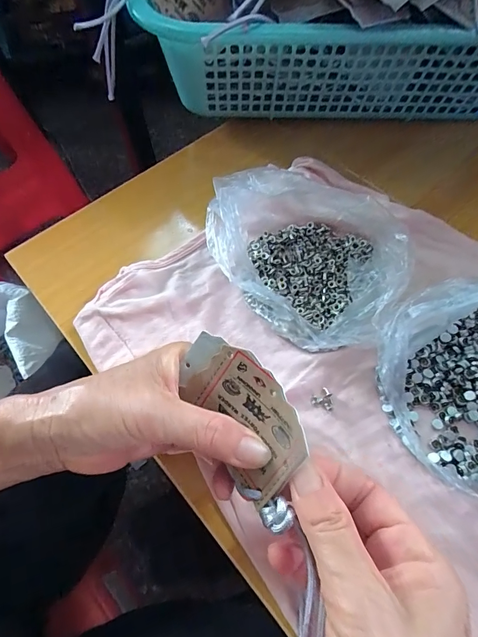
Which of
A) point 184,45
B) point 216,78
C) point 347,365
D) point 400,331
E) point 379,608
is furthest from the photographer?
point 216,78

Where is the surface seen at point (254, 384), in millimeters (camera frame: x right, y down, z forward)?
(8, 35, 193)

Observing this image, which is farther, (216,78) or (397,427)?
(216,78)

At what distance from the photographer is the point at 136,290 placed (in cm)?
28.8

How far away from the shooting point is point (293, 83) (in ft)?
1.088

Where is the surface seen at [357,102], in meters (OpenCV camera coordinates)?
(0.113, -0.207, 0.352)

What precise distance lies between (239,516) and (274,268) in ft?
0.587

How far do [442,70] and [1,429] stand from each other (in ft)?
1.384

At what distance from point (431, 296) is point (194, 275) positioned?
6.89 inches

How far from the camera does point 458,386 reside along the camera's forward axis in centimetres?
24.6

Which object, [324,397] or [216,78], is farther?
[216,78]

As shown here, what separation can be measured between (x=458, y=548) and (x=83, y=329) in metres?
0.279

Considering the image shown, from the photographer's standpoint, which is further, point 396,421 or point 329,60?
point 329,60

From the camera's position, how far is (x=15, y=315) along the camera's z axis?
0.527m

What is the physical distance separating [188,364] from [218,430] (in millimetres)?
43

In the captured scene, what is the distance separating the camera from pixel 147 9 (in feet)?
0.939

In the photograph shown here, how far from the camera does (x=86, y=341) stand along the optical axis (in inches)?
10.77

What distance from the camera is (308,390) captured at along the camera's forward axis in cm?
25.3

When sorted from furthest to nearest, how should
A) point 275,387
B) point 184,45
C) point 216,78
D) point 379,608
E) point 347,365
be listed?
point 216,78
point 184,45
point 347,365
point 275,387
point 379,608

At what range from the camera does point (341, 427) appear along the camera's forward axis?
0.799ft

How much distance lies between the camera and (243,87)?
0.336m

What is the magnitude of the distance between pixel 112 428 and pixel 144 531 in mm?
576

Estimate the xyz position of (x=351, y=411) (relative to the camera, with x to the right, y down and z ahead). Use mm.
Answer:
(76, 63, 248)
